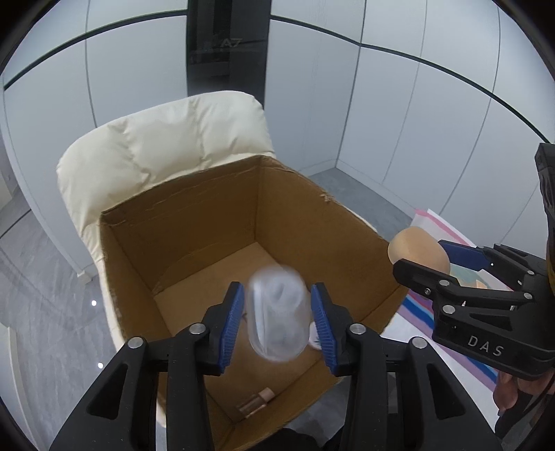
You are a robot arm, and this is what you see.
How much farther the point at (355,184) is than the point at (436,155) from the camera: 54.2 centimetres.
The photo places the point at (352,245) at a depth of 27.2 centimetres.
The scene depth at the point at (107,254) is 17.4 centimetres.
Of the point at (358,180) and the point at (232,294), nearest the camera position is the point at (232,294).
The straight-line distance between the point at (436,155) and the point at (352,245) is 118.2 centimetres.
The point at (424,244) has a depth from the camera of 14.2 centimetres.
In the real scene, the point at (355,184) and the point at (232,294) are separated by 155.9 centimetres, point to point.
